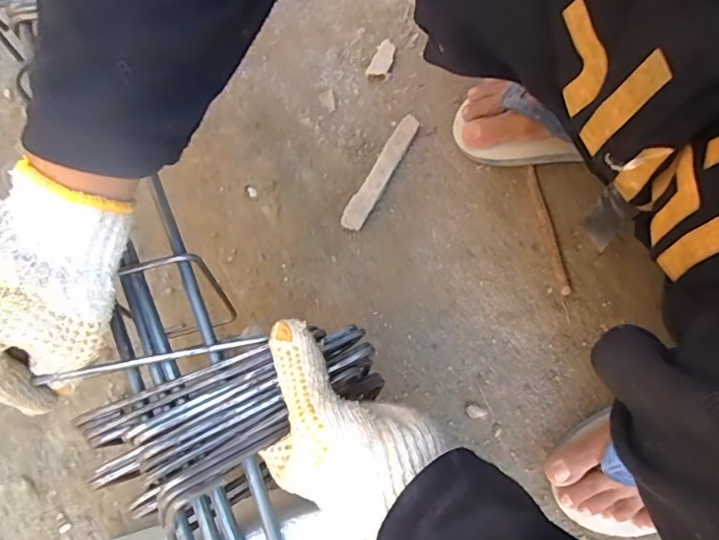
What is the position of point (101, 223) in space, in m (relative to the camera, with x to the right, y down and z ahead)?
(-0.123, -0.022, 0.257)

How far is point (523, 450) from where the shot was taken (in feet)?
1.528

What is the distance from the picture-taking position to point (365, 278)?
0.527 m

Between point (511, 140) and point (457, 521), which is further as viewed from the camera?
point (511, 140)

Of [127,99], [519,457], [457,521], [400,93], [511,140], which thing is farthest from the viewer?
[400,93]

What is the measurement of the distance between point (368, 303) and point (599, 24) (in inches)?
13.68

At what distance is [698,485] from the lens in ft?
0.496

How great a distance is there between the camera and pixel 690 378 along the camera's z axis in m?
0.160

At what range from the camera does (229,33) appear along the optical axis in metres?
0.266

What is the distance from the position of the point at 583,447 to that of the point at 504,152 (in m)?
0.294

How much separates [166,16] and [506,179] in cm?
38.4

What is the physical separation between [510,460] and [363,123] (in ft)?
1.265

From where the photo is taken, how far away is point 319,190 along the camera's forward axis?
0.559m

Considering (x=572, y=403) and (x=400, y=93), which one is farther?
(x=400, y=93)

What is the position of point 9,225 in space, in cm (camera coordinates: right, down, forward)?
(-16.3, -2.0, 25.4)

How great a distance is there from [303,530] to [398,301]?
26.8cm

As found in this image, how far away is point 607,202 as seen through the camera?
365 mm

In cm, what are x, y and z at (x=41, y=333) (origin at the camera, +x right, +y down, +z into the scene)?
(-15.1, 3.1, 25.7)

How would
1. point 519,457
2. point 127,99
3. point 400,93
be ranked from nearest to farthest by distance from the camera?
point 127,99 → point 519,457 → point 400,93

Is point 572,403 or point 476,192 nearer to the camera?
point 572,403

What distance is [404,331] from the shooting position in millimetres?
505

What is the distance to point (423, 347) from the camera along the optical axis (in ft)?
1.645

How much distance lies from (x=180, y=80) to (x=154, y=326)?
0.493 feet
